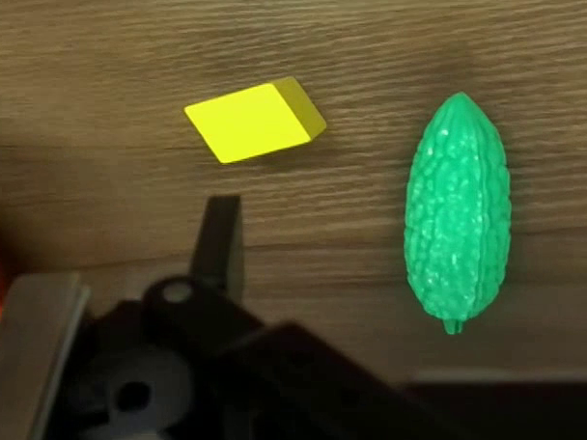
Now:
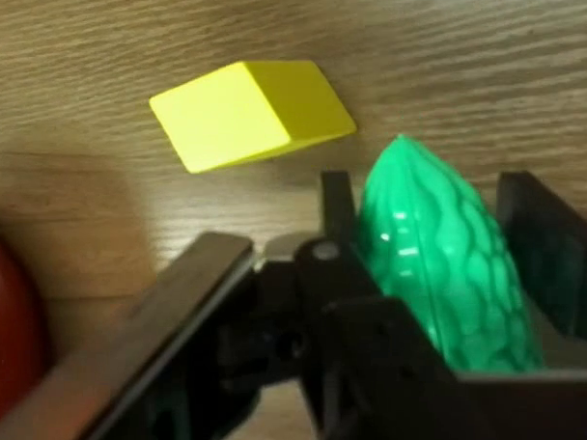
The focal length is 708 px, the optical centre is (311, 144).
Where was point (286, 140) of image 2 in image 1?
[307, 139]
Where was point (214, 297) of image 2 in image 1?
on the gripper
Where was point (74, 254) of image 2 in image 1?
[54, 231]
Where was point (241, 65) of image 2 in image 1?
[274, 86]
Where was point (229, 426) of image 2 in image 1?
on the gripper
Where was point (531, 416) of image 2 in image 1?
on the gripper
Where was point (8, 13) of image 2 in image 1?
out of view
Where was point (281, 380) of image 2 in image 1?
on the gripper
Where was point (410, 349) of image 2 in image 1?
on the gripper
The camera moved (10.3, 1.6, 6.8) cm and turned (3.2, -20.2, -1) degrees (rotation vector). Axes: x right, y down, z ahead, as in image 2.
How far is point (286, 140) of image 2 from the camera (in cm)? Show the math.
In image 1: (307, 139)
Lens distortion: small
With the camera's turn undone = (307, 139) rotated by (-3.2, 20.2, 1) degrees = (567, 182)
Disparity in x = 567 - 286 = 281 px
Pixels from centre = 567 - 311 = 256 px
Depth = (focal length · move right - pixels from centre · move ahead) / disparity = (708 · 10.3 - 256 · 6.8) / 281 = (7292.4 - 1740.8) / 281 = 5551.6 / 281 = 19.8 cm
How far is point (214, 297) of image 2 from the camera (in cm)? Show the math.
In image 1: it moves with the camera, so can't triangulate
Estimated depth ≈ 11.2 cm
